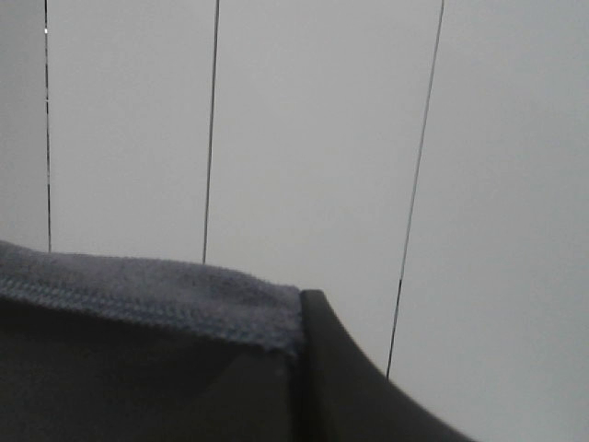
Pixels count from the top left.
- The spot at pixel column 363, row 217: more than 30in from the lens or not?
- no
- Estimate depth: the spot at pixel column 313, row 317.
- 3.9in, roughly.
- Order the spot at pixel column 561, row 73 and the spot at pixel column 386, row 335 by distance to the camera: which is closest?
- The spot at pixel column 561, row 73 is closer to the camera.
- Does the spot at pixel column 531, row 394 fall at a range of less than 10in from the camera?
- no
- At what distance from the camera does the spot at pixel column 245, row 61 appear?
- The depth is 16.7in.
